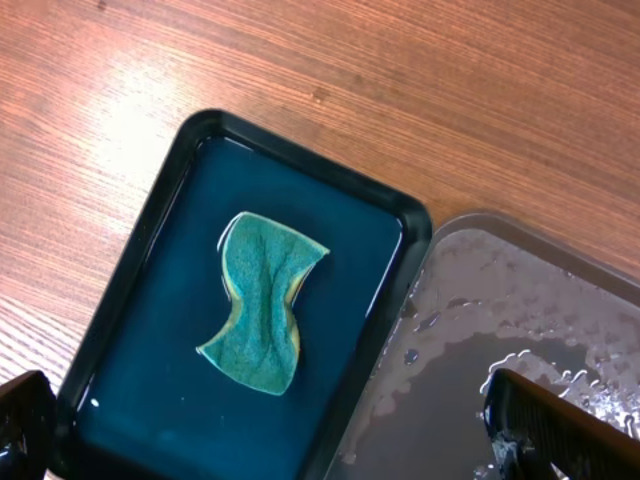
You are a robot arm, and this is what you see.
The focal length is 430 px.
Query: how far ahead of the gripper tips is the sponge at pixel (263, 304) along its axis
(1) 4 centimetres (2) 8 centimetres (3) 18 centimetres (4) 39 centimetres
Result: 3
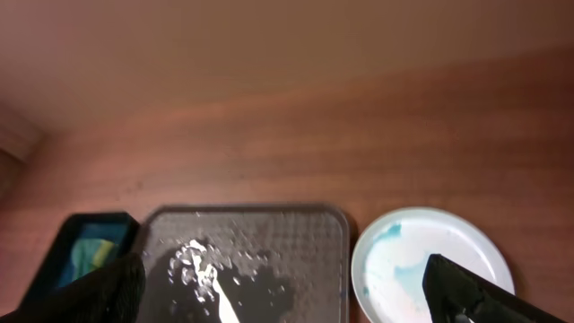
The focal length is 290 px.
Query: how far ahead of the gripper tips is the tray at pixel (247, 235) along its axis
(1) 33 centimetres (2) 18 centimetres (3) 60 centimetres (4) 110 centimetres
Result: 1
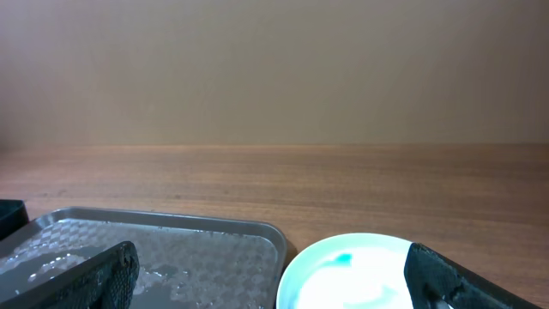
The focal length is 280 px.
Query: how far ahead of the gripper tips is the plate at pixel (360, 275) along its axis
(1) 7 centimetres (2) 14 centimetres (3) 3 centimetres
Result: 2
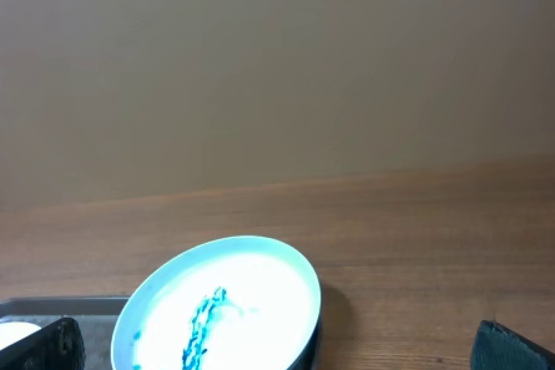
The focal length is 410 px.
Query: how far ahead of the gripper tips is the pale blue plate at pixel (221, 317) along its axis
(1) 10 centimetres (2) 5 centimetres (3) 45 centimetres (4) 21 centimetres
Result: 4
